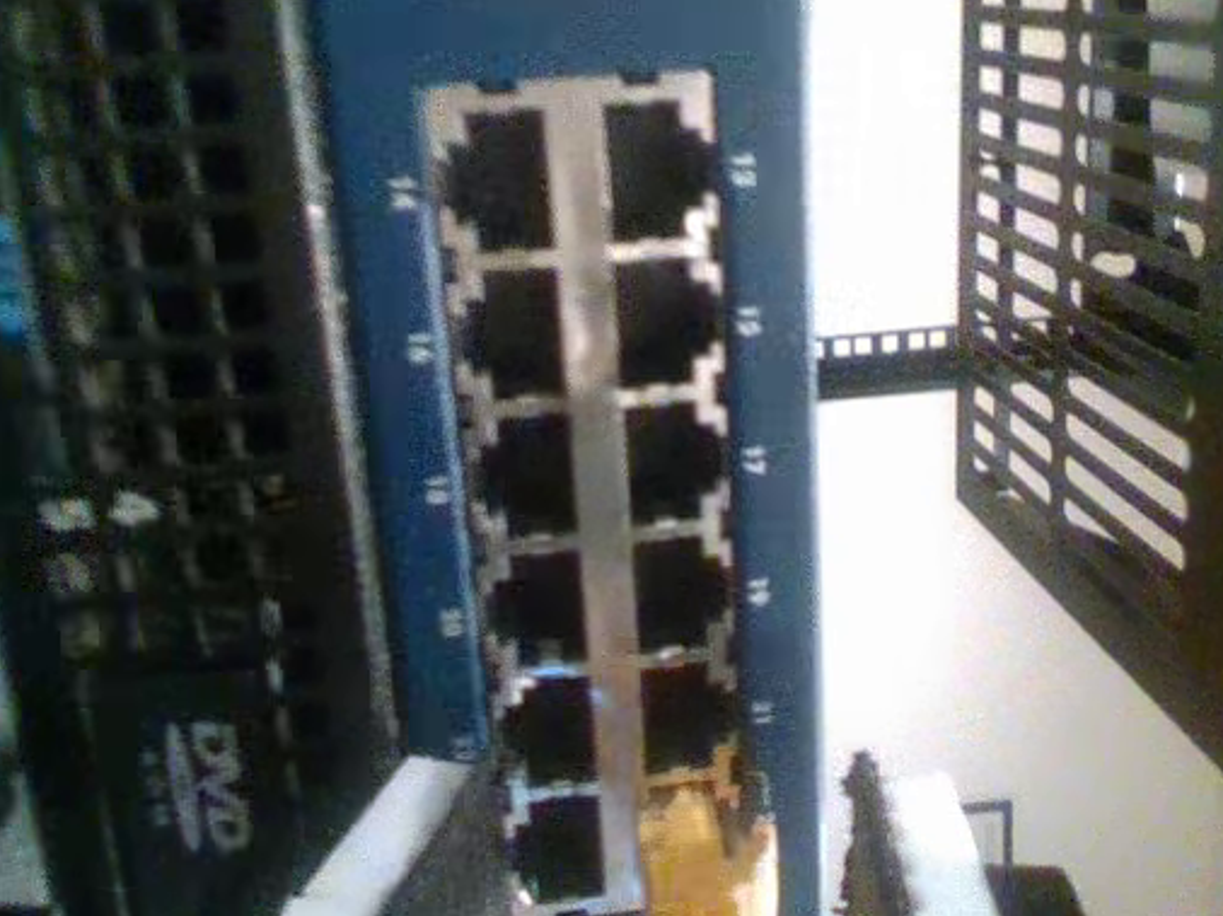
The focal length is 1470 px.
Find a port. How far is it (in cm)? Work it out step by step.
Position in the image: (675, 453)
Edge pixels: (671, 404), (679, 518)
Span in pixels = sqrt((679 - 671)^2 + (518 - 404)^2) = 114 px
Physical span: about 1.2 cm
Distance = focal length * physical span / span in pixels = 1470 * 1.2 / 114 = 15.5 cm
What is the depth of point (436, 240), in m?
0.135
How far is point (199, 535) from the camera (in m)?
0.130
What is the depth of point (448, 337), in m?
0.138
